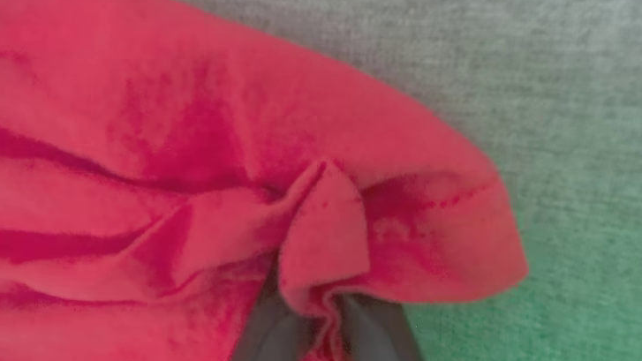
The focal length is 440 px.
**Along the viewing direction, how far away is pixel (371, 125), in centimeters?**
About 7.8 cm

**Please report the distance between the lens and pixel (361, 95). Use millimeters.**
About 78 mm

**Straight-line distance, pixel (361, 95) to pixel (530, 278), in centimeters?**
About 4.7 cm

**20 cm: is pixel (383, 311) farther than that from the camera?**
No

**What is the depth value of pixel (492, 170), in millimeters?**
About 78 mm

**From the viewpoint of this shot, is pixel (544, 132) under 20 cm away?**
Yes

